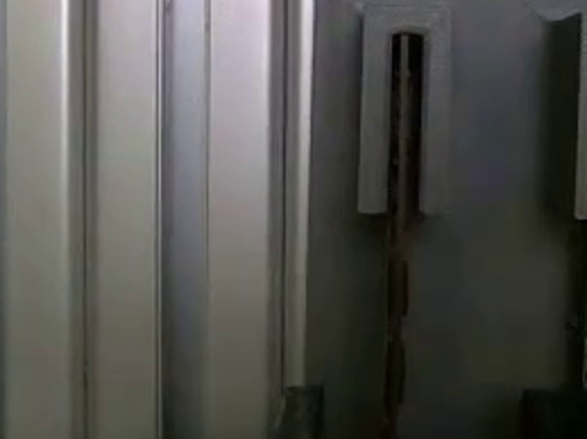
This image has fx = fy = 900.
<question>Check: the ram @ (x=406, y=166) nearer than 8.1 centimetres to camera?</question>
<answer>no</answer>
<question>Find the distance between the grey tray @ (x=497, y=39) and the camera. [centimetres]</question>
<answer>The camera is 16.0 centimetres from the grey tray @ (x=497, y=39).</answer>
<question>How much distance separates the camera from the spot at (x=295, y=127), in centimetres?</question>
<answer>17.5 centimetres or so.</answer>
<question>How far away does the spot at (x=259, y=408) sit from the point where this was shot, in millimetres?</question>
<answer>Around 183 millimetres.</answer>
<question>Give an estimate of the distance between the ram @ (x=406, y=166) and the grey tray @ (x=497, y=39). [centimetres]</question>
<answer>Close to 3.2 centimetres.</answer>
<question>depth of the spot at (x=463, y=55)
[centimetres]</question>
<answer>Close to 16.1 centimetres.</answer>
